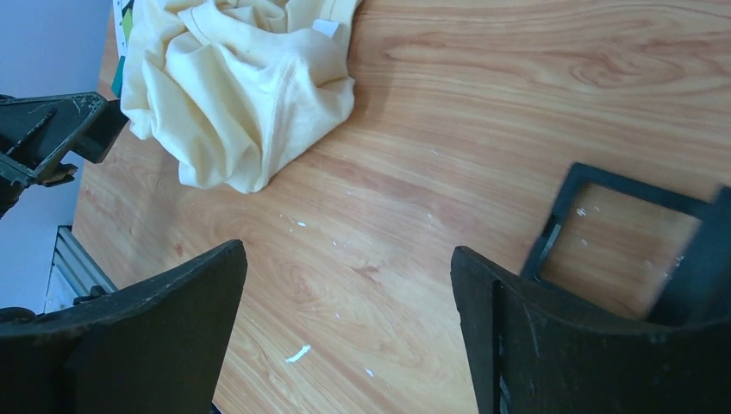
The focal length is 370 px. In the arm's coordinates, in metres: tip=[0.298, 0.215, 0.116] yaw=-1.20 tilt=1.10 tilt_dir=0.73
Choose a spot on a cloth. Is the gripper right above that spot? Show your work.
Cloth: pixel (237, 86)
Spot straight below the gripper: (447, 246)
Offset right in the picture ≈ -0.129 m
Offset up in the picture ≈ 0.116 m
Picture right, in the arm's axes = (cos(yaw), sin(yaw)) = (cos(-1.20), sin(-1.20)) = (0.362, -0.932)
Picture up, in the arm's axes = (-sin(yaw), cos(yaw)) = (0.932, 0.362)
Move = offset right · picture right + offset up · picture up = -0.129 · (0.362, -0.932) + 0.116 · (0.932, 0.362) = (0.061, 0.162) m
Goal = tip + move = (0.298, 0.215) + (0.061, 0.162) = (0.359, 0.377) m
Length of the move = √(0.061² + 0.162²) = 0.173 m
Lined up (within 0.02 m)? 0.173 ≥ 0.02, so no
